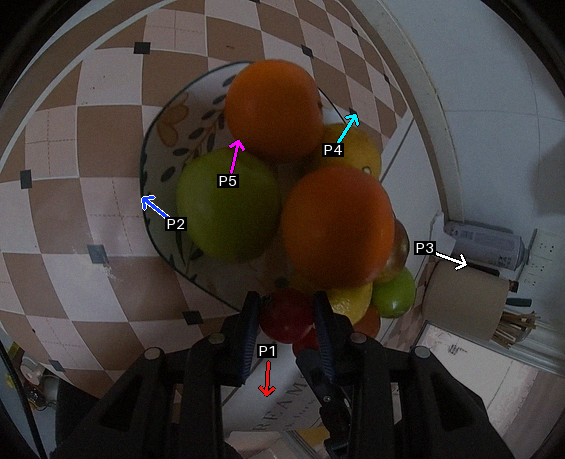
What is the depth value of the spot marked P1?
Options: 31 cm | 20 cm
20 cm
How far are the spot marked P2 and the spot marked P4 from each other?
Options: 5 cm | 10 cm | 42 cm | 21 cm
21 cm
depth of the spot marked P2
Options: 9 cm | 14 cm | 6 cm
9 cm
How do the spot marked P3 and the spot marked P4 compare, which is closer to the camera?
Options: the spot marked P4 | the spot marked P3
the spot marked P4
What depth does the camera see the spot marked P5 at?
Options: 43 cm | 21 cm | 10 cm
10 cm
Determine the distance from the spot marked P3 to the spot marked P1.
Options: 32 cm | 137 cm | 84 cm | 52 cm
52 cm
